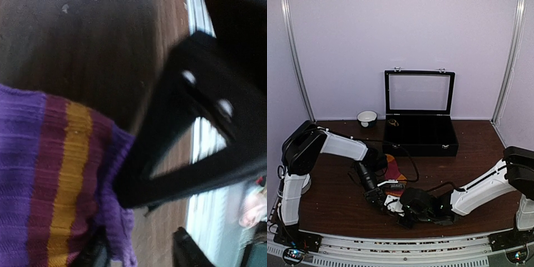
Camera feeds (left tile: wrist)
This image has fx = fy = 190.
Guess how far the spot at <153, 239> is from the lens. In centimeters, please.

13.0 cm

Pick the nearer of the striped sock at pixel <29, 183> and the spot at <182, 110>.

the striped sock at pixel <29, 183>

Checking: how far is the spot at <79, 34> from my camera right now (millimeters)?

84 mm

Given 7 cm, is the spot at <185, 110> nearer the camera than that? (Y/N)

N

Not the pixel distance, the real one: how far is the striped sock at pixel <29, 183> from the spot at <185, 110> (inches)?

3.1 in

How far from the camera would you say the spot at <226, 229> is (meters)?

0.291 m

